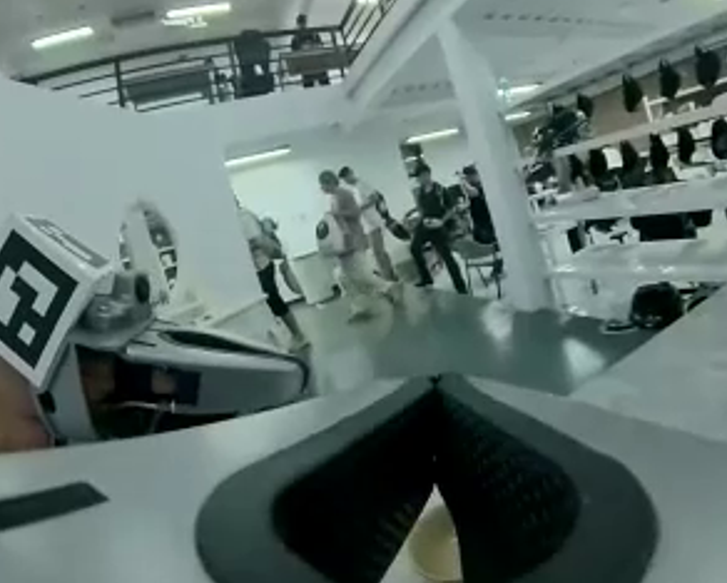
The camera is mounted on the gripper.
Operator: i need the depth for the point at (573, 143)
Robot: 1930 mm
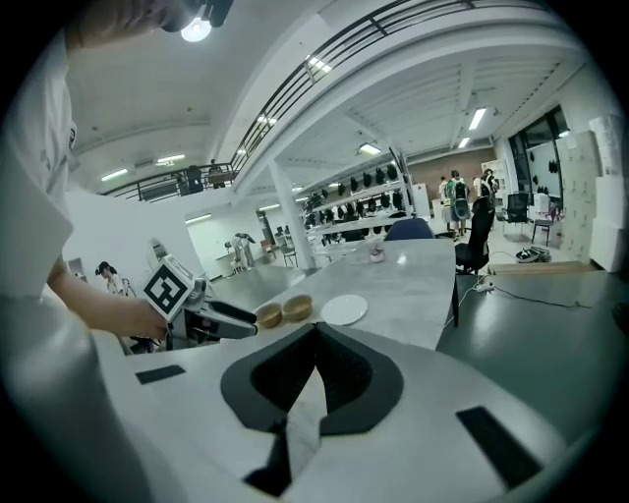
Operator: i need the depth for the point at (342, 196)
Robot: 2724 mm
